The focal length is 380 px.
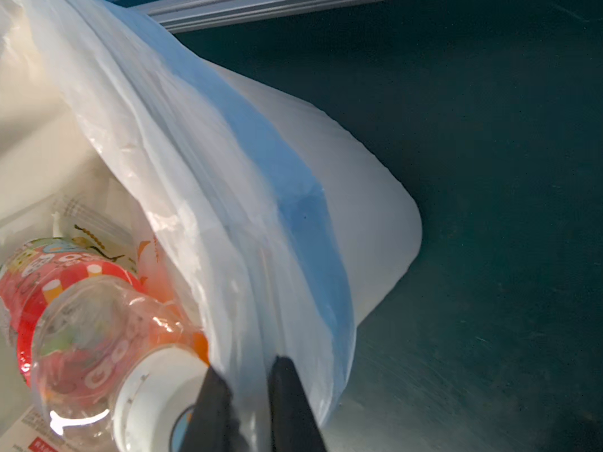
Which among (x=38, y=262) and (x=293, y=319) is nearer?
(x=293, y=319)

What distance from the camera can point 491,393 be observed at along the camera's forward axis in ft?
1.167

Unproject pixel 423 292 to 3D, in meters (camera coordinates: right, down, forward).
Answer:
(0.107, 0.053, 0.376)

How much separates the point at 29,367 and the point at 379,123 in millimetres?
345

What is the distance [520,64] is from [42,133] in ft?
1.265

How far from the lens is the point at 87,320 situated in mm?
179

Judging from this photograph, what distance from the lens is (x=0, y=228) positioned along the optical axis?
0.230m

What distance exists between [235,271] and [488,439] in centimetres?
34.1

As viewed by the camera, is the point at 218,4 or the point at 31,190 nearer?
the point at 31,190

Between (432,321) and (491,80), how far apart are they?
20.7 centimetres

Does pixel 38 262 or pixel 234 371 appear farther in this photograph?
pixel 38 262

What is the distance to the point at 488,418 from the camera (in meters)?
0.356

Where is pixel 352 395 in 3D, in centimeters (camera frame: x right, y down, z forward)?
(4.5, 14.8, 39.7)

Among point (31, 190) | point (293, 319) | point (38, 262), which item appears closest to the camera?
point (293, 319)

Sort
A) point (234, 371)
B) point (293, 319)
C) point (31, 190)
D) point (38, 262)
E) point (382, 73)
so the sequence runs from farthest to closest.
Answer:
point (382, 73), point (31, 190), point (38, 262), point (293, 319), point (234, 371)

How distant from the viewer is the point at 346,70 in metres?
0.410

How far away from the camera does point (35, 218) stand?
9.58 inches

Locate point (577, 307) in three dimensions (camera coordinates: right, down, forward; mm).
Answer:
(204, 54, 336)

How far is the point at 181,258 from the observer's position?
93 millimetres

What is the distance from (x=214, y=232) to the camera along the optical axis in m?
0.092

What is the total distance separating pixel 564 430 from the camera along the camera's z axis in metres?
0.338

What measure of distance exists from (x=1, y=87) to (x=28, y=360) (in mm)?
141

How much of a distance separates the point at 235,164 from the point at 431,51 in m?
0.341
